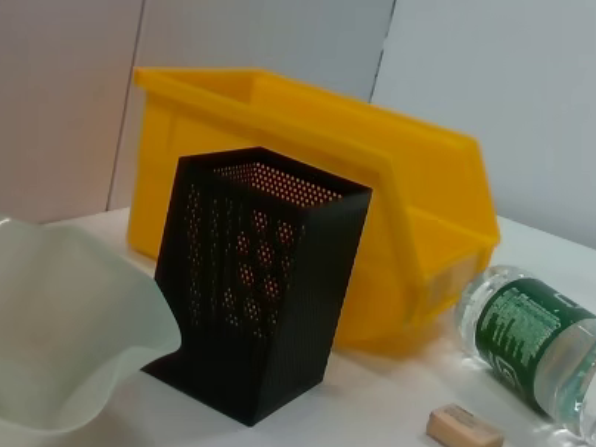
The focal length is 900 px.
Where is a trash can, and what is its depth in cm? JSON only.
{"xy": [314, 173], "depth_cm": 46.5}
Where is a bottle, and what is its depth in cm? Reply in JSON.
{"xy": [545, 348], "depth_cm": 47.9}
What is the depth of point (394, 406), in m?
0.468
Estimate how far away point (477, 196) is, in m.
0.598
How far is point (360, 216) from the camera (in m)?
0.446
